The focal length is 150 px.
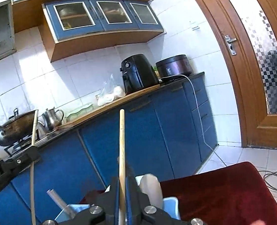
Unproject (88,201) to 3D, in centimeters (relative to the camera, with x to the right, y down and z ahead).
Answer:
(-16.4, 29.3, 42.6)

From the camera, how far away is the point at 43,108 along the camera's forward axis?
3.172 feet

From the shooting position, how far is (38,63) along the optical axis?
3.185 ft

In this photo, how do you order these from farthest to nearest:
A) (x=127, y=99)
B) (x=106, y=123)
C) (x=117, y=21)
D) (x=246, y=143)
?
(x=246, y=143) > (x=117, y=21) > (x=127, y=99) > (x=106, y=123)

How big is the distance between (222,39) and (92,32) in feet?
3.415

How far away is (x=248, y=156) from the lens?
107.8 centimetres

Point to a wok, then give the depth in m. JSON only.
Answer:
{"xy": [13, 128], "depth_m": 0.547}

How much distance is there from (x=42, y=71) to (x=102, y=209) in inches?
48.17

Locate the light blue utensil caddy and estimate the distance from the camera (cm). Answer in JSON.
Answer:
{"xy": [172, 204], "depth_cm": 15.3}

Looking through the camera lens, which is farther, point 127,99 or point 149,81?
point 149,81

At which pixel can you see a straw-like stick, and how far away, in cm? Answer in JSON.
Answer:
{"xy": [57, 199], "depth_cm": 19.7}

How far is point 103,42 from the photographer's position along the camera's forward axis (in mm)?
1185

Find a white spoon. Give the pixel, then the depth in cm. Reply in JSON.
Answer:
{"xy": [151, 188], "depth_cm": 16.1}

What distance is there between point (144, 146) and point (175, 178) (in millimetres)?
392

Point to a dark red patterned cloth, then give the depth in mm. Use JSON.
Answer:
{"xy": [231, 205], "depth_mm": 229}

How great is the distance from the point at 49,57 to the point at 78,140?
808 mm

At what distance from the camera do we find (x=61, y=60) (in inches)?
42.78

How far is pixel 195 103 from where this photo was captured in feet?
4.005

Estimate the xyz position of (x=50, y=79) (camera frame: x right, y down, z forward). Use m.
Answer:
(-0.667, -0.287, 1.018)

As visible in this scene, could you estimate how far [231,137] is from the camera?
52.56 inches

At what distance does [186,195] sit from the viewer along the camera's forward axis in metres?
0.318

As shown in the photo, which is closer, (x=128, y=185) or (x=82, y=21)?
(x=128, y=185)
